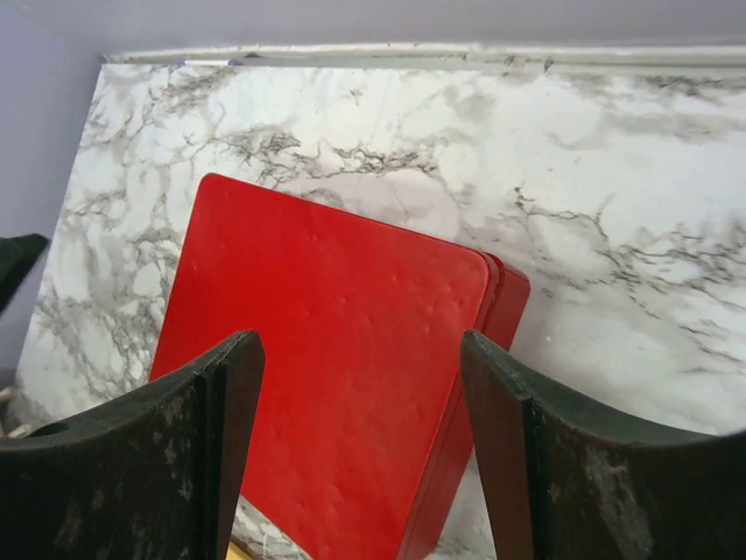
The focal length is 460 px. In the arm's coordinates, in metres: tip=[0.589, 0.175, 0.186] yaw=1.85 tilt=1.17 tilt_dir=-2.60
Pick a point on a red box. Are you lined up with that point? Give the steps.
Red box: at (361, 306)
Where the gripper would land if it went straight down: (508, 361)
Gap right in the image ≈ -0.059 m
Gap up in the image ≈ 0.030 m
Image right, in the arm's axes = (cos(yaw), sin(yaw)) = (cos(1.85), sin(1.85)) = (-0.276, 0.961)
Image up, in the arm's axes = (-sin(yaw), cos(yaw)) = (-0.961, -0.276)
Move = gap right * image right + gap up * image up = -0.059 * (-0.276, 0.961) + 0.030 * (-0.961, -0.276) = (-0.013, -0.065) m
New position = tip + move = (0.589, 0.175) + (-0.013, -0.065) = (0.576, 0.110) m
Length of the move = sqrt((-0.013)^2 + (-0.065)^2) = 0.066 m
Lined up (within 0.02 m)? 0.066 >= 0.02, so no
